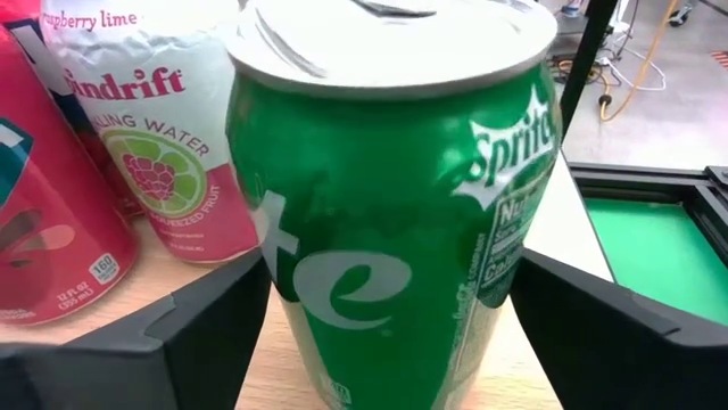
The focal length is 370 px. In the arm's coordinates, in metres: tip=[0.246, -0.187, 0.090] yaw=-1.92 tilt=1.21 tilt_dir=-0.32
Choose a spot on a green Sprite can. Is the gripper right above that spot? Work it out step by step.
Green Sprite can: pixel (393, 194)
Going straight down, the gripper lands at: (397, 266)
Gap right in the image ≈ -0.002 m
Gap up in the image ≈ -0.025 m (measured parallel to the ground, though from here the point appears above the landing spot)
Image right, in the arm's axes = (cos(yaw), sin(yaw)) = (cos(-1.92), sin(-1.92)) = (-0.342, -0.940)
Image up, in the arm's axes = (-sin(yaw), cos(yaw)) = (0.940, -0.342)
Move = gap right × image right + gap up × image up = -0.002 × (-0.342, -0.940) + (-0.025) × (0.940, -0.342) = (-0.023, 0.010) m
Target = tip + move = (0.246, -0.187) + (-0.023, 0.010) = (0.223, -0.177) m
Distance to move = √((-0.023)² + 0.010²) = 0.025 m
Lined up (within 0.02 m)? 0.025 ≥ 0.02, so no
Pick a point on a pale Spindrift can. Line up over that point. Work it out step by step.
Pale Spindrift can: pixel (159, 125)
Going straight down, the gripper lands at: (397, 266)
Gap right in the image ≈ -0.078 m
Gap up in the image ≈ 0.042 m
Image right, in the arm's axes = (cos(yaw), sin(yaw)) = (cos(-1.92), sin(-1.92)) = (-0.342, -0.940)
Image up, in the arm's axes = (-sin(yaw), cos(yaw)) = (0.940, -0.342)
Move = gap right × image right + gap up × image up = -0.078 × (-0.342, -0.940) + 0.042 × (0.940, -0.342) = (0.066, 0.059) m
Target = tip + move = (0.246, -0.187) + (0.066, 0.059) = (0.312, -0.128) m
Distance to move = √(0.066² + 0.059²) = 0.089 m
Lined up already (within 0.02 m)? 0.089 ≥ 0.02, so no
